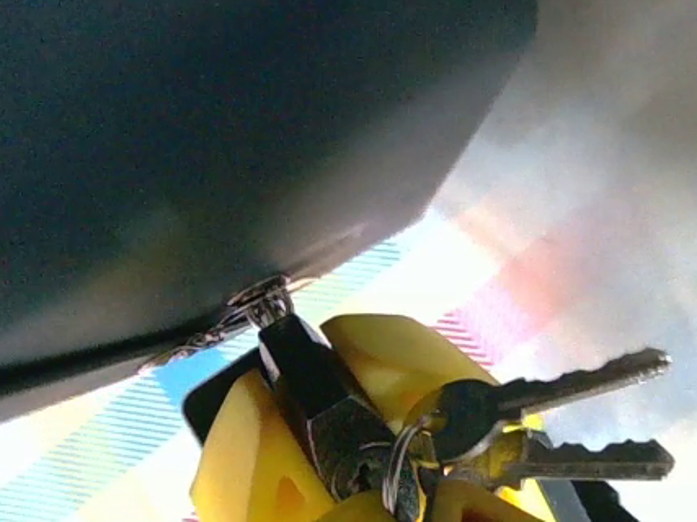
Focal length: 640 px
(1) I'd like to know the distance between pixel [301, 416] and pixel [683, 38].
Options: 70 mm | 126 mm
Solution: 70 mm
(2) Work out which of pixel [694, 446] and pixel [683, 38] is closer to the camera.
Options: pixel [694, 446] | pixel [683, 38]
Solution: pixel [683, 38]
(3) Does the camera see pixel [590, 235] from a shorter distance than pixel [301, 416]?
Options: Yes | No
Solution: No
